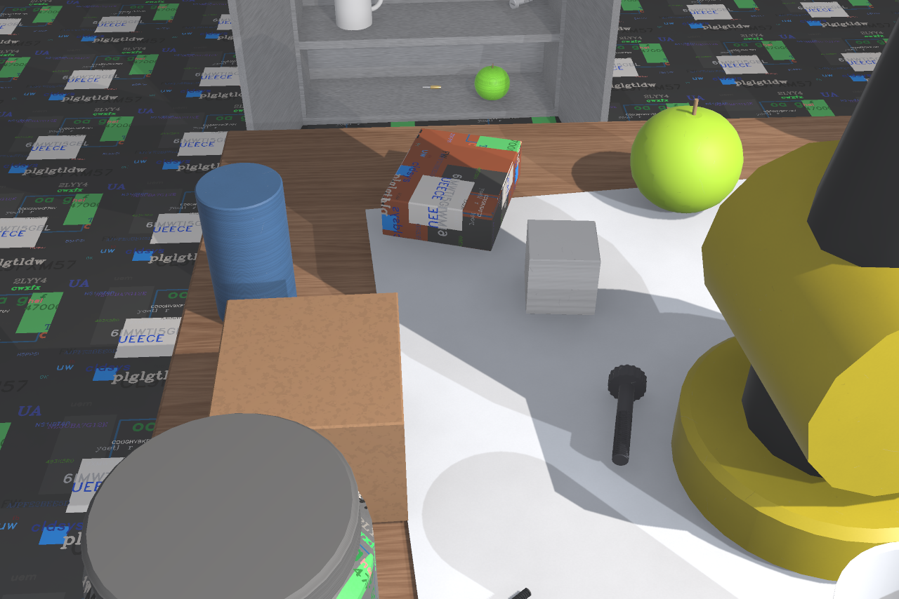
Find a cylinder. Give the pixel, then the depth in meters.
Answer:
[246, 233], 0.509 meters

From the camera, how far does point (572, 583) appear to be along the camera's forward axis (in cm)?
42.2

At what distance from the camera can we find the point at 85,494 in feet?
4.415

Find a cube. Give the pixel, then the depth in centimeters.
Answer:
(561, 267), 53.7 centimeters

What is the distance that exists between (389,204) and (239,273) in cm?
11.6

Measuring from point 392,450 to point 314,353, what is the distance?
0.190ft

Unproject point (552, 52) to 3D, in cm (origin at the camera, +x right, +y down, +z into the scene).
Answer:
(22.1, -53.3, 213.3)

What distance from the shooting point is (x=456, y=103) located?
2.163 metres

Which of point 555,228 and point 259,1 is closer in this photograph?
point 555,228

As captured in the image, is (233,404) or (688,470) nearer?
(233,404)

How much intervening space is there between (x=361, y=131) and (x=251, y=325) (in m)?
0.301

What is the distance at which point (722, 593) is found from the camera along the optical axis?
1.371ft

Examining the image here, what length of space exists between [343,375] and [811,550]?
0.686 feet

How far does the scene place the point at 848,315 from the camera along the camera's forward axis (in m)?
0.355

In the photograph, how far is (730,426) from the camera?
0.445 meters

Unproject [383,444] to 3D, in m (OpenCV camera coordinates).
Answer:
(-0.027, 0.061, 0.414)

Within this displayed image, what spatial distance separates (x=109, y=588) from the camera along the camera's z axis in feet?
0.893

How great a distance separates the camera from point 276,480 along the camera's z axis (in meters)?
0.302

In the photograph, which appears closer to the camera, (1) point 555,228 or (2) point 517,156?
(1) point 555,228
